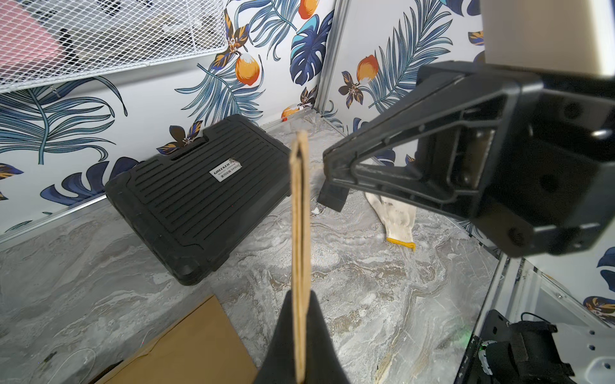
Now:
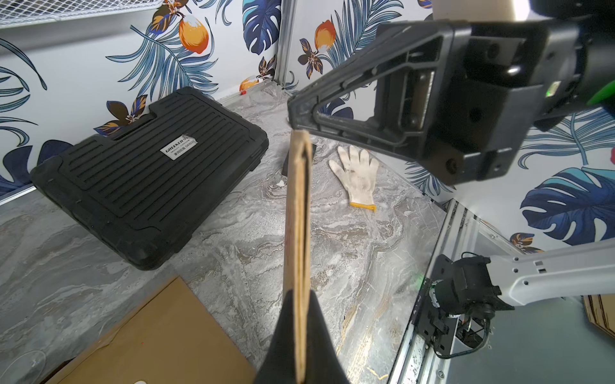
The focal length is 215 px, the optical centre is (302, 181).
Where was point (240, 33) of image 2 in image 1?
[287, 67]
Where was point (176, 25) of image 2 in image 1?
[234, 62]
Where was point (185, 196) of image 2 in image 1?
[228, 218]
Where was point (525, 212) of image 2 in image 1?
[604, 272]
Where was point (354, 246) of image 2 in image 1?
[390, 286]
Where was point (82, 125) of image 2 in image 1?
[148, 145]
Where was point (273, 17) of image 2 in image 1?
[318, 52]
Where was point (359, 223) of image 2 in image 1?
[397, 261]
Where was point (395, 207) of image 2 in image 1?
[437, 247]
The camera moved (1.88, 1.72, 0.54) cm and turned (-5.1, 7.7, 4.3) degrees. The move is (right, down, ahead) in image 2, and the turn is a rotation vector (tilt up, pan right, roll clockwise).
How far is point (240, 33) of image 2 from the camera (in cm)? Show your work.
In image 1: (287, 67)
Lens distortion: small, but non-square pixels can throw off triangulation
Estimated depth ≈ 63.5 cm
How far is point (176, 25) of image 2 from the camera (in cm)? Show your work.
In image 1: (234, 62)
Lens distortion: small, but non-square pixels can throw off triangulation
Estimated depth ≈ 49.5 cm
